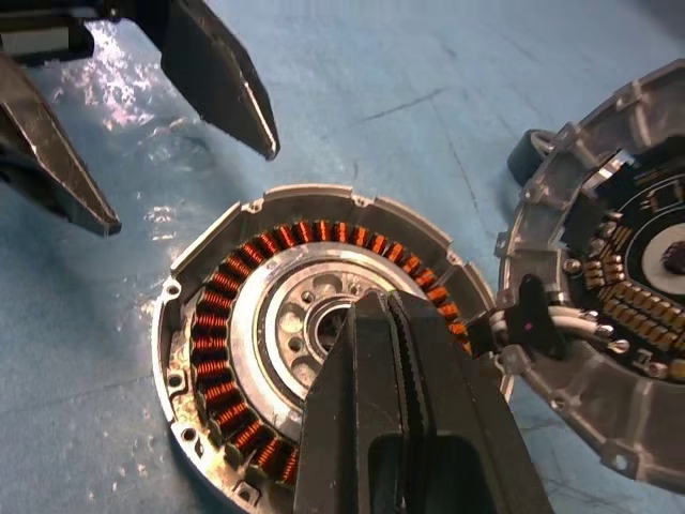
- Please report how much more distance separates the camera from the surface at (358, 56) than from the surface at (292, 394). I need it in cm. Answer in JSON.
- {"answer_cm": 15.8}
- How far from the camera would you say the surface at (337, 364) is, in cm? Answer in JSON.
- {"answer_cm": 7.5}
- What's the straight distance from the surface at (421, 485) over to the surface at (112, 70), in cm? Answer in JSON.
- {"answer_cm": 21.0}
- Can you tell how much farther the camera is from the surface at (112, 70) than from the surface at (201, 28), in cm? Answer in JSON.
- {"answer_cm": 6.0}
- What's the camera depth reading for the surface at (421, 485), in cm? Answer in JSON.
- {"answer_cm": 6.2}
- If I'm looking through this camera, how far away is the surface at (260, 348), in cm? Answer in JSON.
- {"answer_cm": 11.1}
